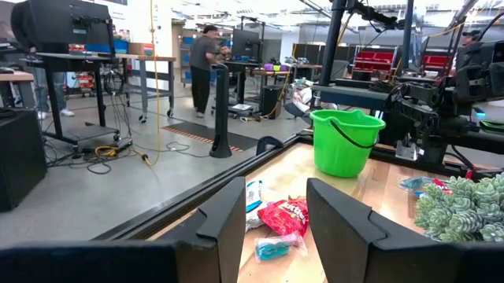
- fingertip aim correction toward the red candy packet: right 0.034 m and down 0.176 m
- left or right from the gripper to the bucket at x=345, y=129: right
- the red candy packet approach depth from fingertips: 0.226 m
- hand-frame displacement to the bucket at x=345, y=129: right 0.173 m, down 0.093 m and forward 0.402 m
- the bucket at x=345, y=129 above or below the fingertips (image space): above
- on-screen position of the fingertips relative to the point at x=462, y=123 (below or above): below
